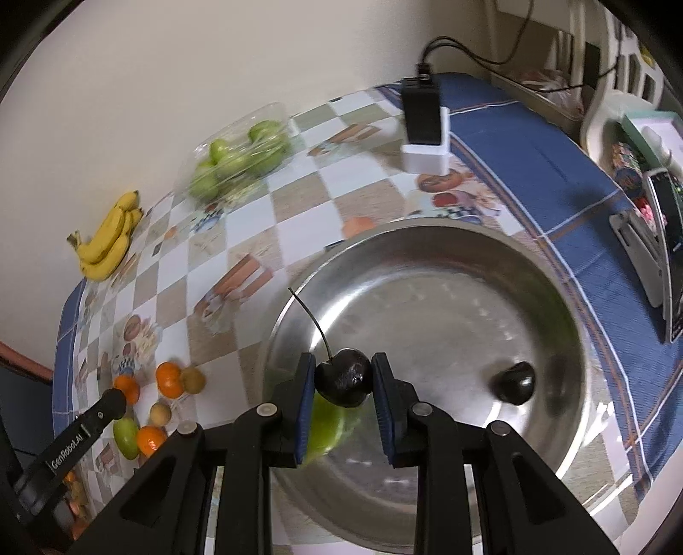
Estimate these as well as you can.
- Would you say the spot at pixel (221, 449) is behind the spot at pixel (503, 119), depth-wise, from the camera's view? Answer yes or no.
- no
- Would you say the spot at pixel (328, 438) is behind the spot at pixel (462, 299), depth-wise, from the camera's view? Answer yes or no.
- no
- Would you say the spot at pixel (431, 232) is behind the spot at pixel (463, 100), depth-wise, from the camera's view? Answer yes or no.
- no
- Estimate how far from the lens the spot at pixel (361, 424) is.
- Approximately 17 cm.
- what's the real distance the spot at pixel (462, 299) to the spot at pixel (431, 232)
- They're about 6 cm apart.
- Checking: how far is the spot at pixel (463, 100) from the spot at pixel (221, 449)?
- They're about 48 cm apart.
